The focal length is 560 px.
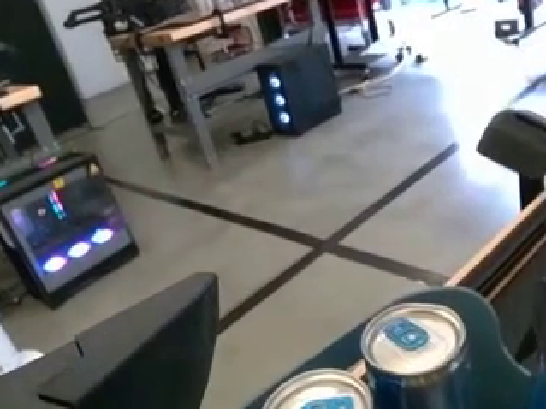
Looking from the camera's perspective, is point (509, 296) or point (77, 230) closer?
point (509, 296)

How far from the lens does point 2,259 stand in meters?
2.660

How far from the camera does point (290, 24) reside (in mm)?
3993

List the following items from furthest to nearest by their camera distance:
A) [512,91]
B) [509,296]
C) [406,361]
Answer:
[512,91] > [509,296] > [406,361]

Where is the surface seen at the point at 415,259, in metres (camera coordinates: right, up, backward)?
(0.542, -0.208, -2.063)

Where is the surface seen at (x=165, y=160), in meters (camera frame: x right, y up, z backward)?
(-0.733, 0.307, -3.931)

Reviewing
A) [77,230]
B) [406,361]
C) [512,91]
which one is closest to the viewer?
[406,361]

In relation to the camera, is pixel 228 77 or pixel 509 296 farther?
pixel 228 77

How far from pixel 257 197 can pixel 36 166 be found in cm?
105.8

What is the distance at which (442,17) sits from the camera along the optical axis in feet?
15.566

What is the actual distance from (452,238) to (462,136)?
1057mm

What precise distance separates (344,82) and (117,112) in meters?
2.187

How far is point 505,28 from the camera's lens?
14.631 feet

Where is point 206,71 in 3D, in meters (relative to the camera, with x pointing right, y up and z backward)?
(-0.400, 0.820, -3.467)

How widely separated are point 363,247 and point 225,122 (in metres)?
2.239

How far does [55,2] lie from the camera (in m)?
4.776

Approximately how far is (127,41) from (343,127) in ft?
4.946

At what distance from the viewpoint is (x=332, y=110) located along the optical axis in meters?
3.833

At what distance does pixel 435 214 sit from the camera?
7.602ft

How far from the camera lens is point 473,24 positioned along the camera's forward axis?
15.322 feet

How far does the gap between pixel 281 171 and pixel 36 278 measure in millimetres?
1380

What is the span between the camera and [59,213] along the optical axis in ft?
8.232

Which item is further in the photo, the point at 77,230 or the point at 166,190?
the point at 166,190
